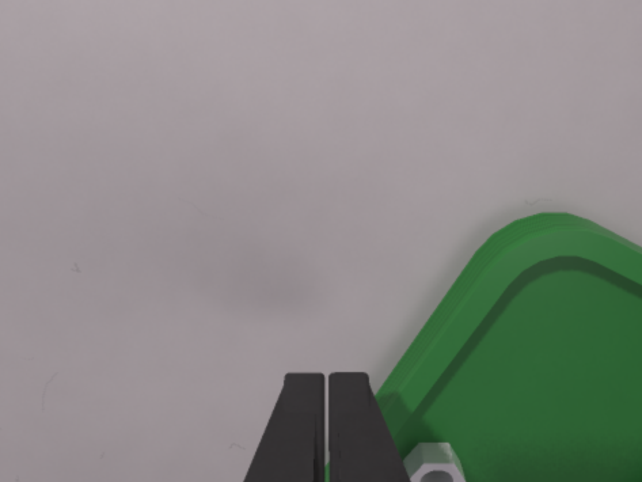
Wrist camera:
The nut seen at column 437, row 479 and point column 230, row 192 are 114 mm apart.
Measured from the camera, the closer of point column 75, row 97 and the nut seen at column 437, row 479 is point column 75, row 97.
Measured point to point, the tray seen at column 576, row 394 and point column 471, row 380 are 33 mm apart.
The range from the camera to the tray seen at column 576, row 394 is 157 mm.
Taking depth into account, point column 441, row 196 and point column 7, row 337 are 130 mm apart.
